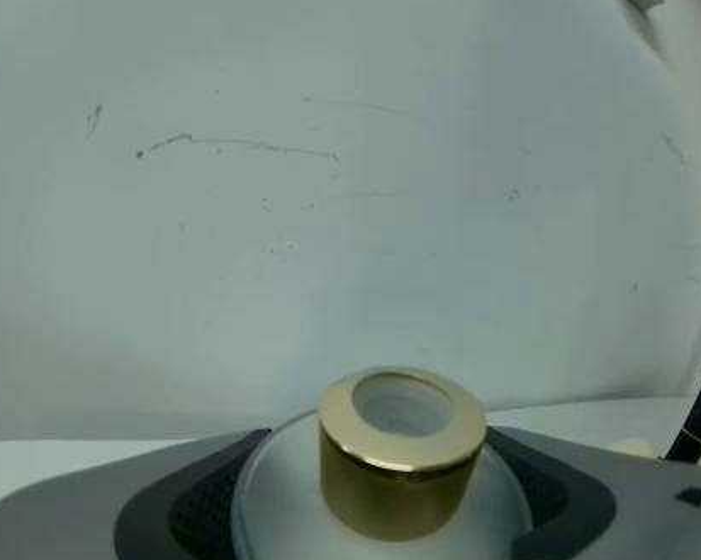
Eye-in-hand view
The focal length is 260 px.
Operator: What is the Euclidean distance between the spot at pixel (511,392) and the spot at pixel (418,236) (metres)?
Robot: 0.162
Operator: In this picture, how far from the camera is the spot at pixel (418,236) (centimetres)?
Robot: 15.8
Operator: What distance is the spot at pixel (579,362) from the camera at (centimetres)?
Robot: 18.5
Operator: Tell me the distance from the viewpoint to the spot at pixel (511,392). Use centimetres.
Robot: 18.5
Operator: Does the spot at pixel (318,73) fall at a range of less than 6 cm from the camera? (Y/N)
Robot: N
